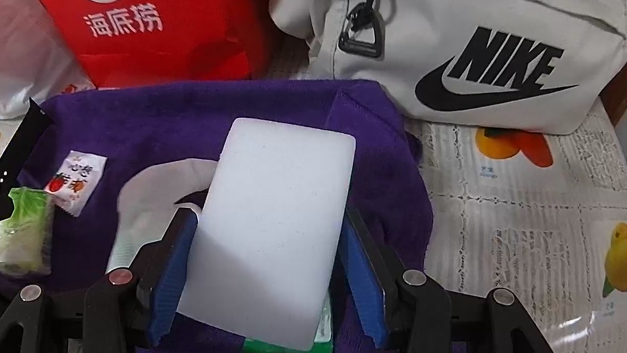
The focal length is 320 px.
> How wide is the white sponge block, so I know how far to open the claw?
I'd put it at 4.8 cm.
